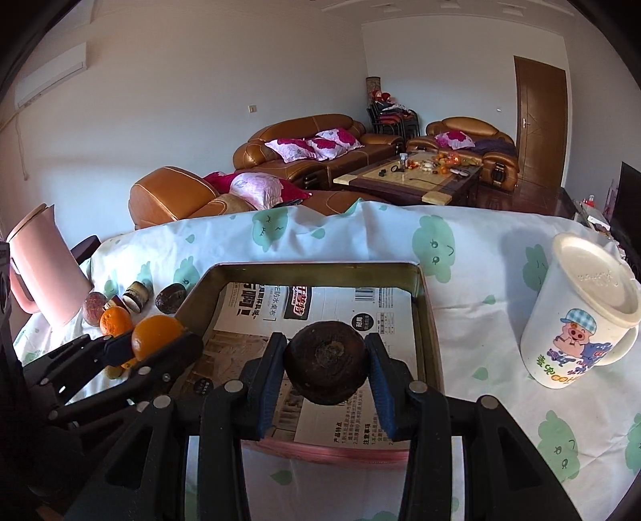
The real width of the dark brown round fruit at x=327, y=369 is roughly 1.5 inches.
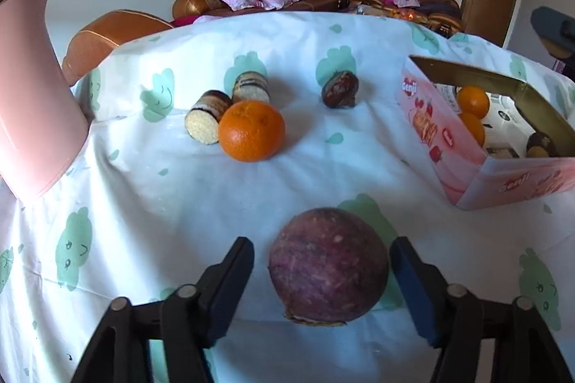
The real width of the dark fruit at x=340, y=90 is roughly 1.2 inches.
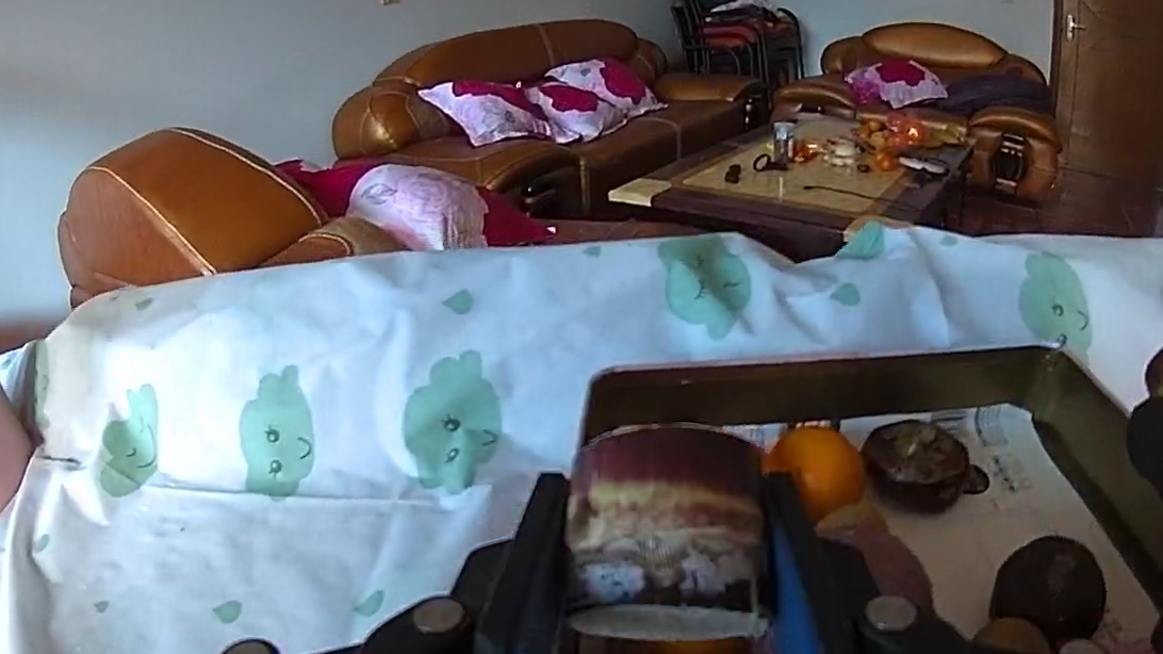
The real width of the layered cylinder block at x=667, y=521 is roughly 1.2 inches.
